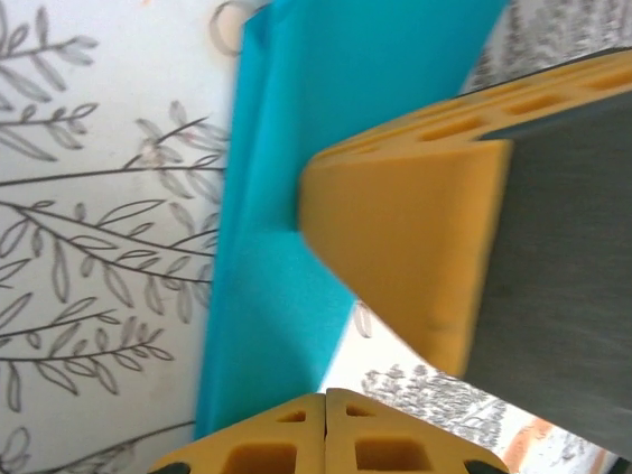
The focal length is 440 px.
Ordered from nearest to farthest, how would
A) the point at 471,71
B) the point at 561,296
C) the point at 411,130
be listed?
the point at 561,296
the point at 411,130
the point at 471,71

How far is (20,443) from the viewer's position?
62mm

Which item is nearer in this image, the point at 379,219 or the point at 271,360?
the point at 379,219

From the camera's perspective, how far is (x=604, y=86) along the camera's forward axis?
69mm

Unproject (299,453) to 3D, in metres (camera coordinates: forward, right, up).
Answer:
(0.065, -0.002, -0.033)

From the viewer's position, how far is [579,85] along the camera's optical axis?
0.069m

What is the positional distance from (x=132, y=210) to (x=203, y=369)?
32mm

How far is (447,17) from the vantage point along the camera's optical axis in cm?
10.3

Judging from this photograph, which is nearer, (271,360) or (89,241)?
(89,241)

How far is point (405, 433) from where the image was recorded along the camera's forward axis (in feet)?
0.230

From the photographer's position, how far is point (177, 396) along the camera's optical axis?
78 mm

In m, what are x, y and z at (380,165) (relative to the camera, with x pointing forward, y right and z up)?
(0.064, 0.009, 0.010)

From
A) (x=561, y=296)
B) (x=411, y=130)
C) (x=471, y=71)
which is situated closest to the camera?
(x=561, y=296)

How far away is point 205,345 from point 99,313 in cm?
2.0

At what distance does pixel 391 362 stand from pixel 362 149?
6.7cm

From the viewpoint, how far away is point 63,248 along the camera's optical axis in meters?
0.061

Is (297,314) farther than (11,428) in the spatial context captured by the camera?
Yes

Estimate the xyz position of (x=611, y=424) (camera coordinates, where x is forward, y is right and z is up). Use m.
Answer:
(0.063, 0.043, -0.027)

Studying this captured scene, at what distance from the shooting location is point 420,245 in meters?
0.061

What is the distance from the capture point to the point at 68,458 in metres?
0.067

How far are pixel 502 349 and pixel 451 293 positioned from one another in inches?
0.45

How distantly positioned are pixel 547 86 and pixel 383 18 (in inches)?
1.40
